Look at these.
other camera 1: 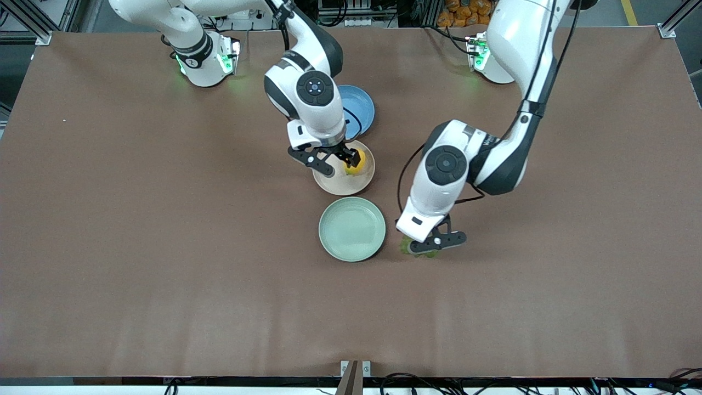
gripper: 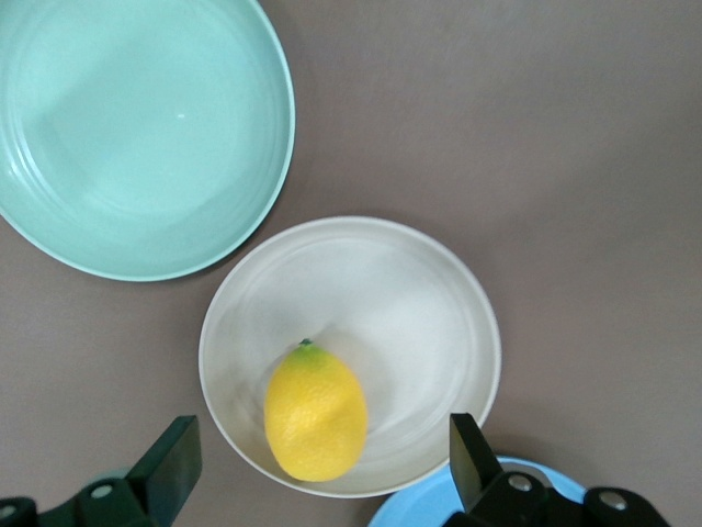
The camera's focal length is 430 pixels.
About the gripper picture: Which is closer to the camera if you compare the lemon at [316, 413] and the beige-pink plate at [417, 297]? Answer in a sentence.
Of the lemon at [316, 413] and the beige-pink plate at [417, 297], the shallower in depth is the lemon.

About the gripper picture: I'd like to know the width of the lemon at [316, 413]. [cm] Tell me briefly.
The lemon at [316, 413] measures 6.2 cm across.

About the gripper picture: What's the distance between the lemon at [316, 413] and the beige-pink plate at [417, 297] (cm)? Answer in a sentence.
The actual distance between the lemon at [316, 413] and the beige-pink plate at [417, 297] is close to 9.8 cm.

